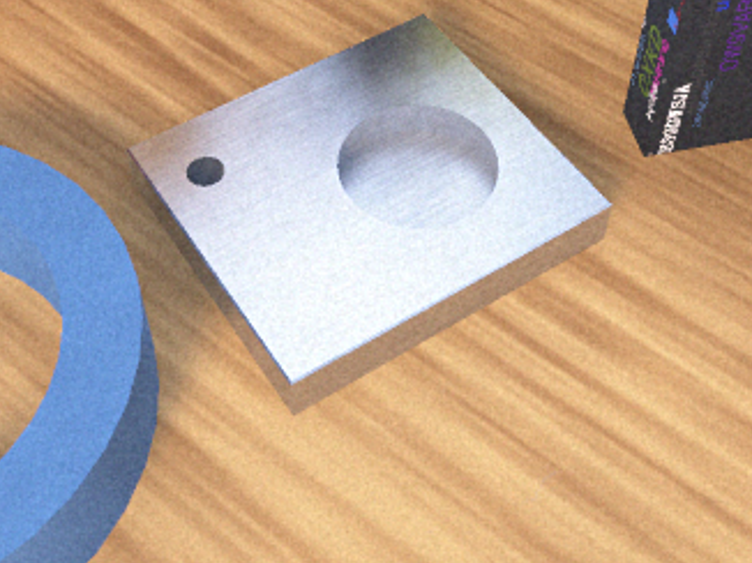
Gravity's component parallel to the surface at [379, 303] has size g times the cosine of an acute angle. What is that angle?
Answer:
90 degrees
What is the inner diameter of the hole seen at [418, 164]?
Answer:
35 mm
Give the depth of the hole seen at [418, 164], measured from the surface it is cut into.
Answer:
9 mm
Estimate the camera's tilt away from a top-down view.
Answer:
35 degrees
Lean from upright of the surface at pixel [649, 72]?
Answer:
0 degrees
